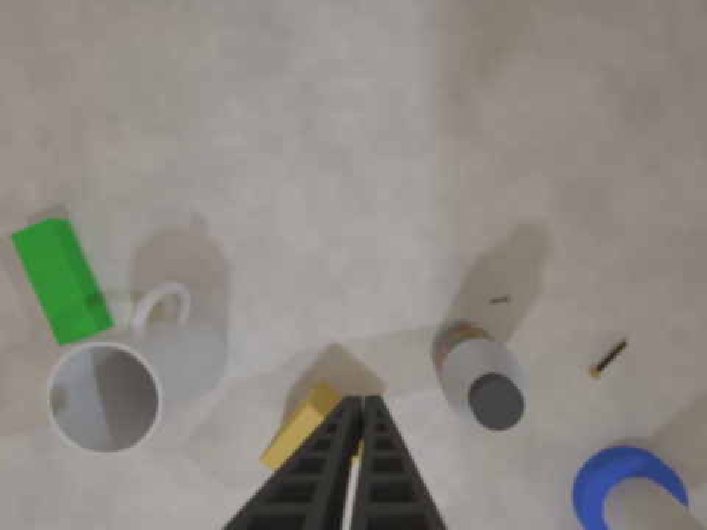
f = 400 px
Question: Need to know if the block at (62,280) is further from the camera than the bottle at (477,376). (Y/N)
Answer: Y

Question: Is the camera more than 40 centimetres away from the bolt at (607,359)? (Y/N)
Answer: N

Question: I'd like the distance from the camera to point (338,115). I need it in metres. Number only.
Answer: 0.342

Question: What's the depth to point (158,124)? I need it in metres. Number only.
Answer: 0.358

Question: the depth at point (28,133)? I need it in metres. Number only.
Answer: 0.370

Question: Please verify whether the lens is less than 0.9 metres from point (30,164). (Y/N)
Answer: Y

